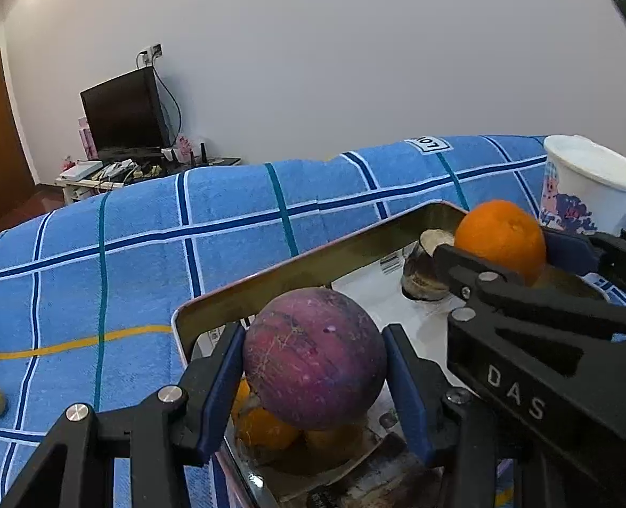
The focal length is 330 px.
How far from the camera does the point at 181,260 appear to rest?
0.234 metres

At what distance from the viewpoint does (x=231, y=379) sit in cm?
9.4

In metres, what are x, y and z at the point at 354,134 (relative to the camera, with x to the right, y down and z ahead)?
(0.158, -0.456, 1.190)

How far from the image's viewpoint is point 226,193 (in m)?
0.251

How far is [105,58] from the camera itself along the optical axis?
148.4 cm

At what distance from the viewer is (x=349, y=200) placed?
0.829 ft

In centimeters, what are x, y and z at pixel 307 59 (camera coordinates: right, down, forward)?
(-2.1, -73.2, 108.4)

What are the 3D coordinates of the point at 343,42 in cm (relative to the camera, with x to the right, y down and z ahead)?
(11.0, -75.0, 99.0)

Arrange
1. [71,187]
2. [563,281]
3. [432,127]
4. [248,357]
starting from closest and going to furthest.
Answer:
[248,357]
[563,281]
[432,127]
[71,187]

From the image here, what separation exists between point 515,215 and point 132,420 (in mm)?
160

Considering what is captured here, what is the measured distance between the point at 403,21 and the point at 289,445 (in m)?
1.163

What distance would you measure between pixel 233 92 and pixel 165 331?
53.63 inches

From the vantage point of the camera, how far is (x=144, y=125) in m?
1.467

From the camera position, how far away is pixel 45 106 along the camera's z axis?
209.9 centimetres

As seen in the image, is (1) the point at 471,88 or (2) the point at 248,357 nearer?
(2) the point at 248,357

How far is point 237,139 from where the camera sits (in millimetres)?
1437

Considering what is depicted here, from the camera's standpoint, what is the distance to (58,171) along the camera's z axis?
8.468 feet

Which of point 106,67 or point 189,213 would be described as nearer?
point 189,213

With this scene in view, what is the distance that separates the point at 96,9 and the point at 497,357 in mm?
2417

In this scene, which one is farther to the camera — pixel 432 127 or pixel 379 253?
pixel 432 127

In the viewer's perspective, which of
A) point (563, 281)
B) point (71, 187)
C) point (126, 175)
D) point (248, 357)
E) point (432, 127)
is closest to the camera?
point (248, 357)

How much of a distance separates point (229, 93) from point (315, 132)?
44.8 cm

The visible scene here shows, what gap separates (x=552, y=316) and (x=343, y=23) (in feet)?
3.937
